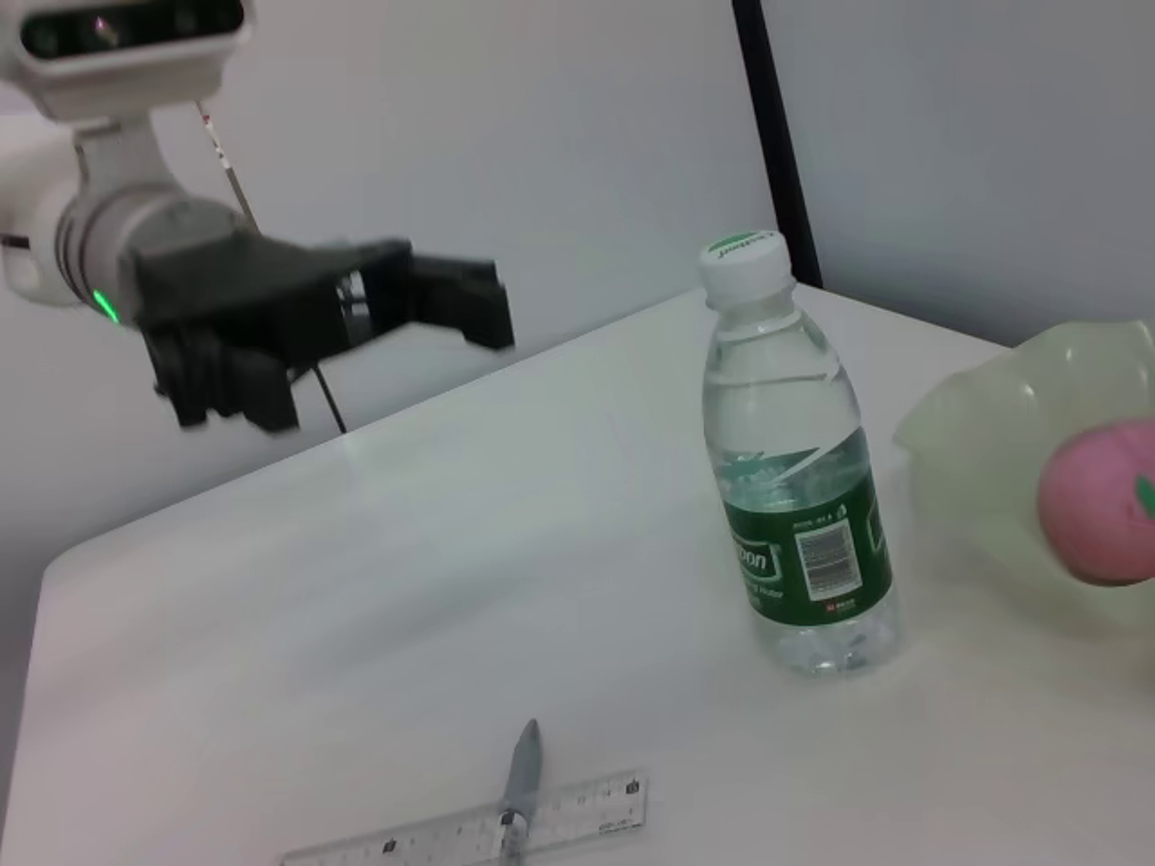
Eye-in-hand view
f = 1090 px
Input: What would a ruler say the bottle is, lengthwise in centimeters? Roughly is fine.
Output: 18
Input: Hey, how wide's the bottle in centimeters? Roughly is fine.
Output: 6
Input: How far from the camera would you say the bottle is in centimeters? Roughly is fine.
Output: 40
